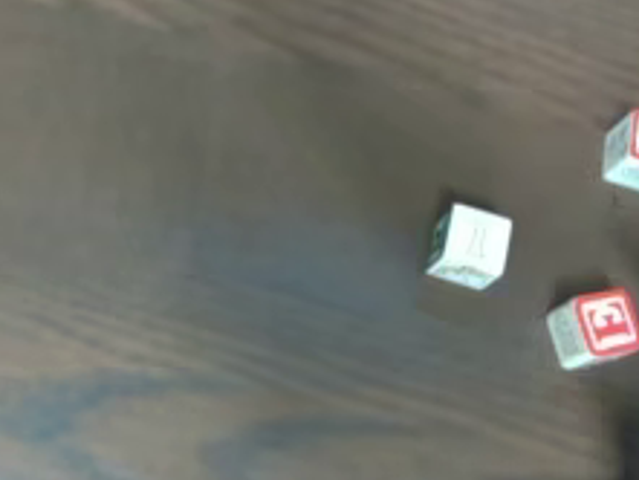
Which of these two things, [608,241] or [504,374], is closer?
[504,374]

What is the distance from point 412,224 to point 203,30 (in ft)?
0.502

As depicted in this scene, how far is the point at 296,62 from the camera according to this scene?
1.684ft

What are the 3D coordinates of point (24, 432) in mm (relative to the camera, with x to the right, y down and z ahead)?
(-136, 88, 420)

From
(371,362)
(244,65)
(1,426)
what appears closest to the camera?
(1,426)

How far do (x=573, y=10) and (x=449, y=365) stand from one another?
0.230 m

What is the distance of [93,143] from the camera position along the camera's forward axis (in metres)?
0.473

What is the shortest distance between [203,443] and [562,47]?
30.3cm

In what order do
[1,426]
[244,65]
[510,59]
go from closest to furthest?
[1,426], [244,65], [510,59]

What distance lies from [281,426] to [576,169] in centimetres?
21.7

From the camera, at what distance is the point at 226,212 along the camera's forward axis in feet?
1.562

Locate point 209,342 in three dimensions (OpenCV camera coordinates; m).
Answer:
(-0.054, 0.050, 0.452)

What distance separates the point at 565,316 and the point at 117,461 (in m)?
0.227

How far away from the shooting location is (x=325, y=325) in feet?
1.537

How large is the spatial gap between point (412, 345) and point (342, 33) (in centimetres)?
17.7

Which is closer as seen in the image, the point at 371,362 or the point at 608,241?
the point at 371,362

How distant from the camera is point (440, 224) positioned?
1.576 feet

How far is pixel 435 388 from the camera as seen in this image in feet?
1.540

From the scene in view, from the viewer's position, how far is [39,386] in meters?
0.428

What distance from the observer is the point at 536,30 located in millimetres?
553

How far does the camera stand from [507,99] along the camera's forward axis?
21.01 inches

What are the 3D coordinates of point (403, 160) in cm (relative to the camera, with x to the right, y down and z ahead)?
(4.3, -4.2, 50.7)

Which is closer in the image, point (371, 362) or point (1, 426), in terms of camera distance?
point (1, 426)
